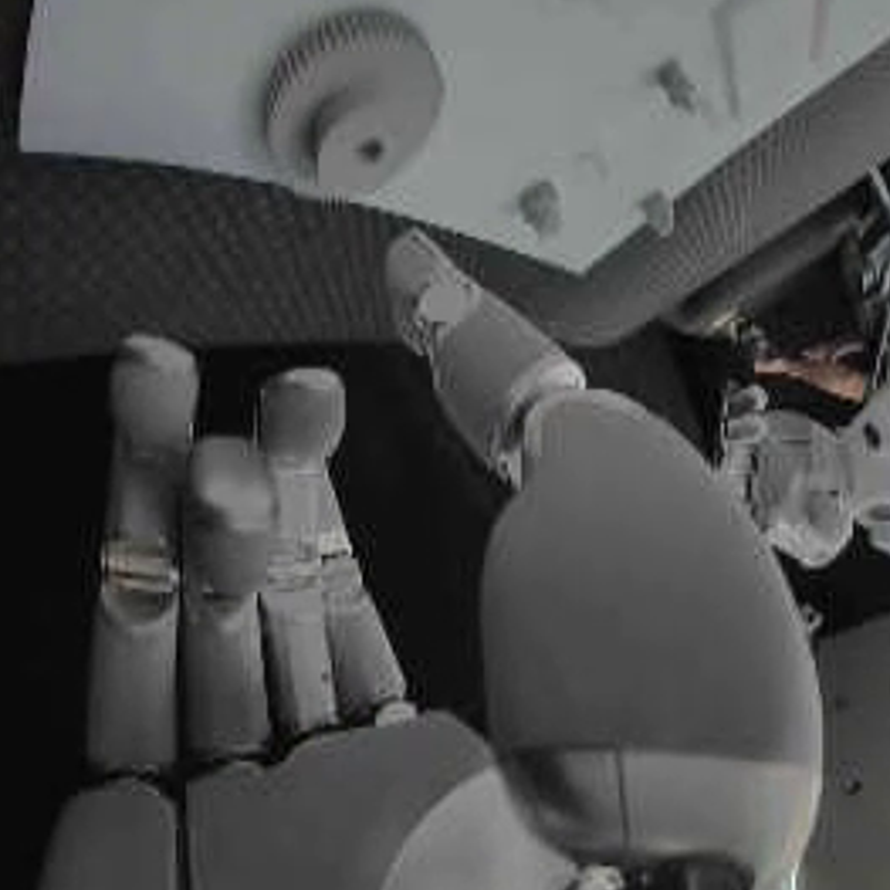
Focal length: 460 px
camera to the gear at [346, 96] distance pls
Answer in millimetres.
Approximately 115 mm

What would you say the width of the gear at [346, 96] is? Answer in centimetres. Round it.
Approximately 5 cm

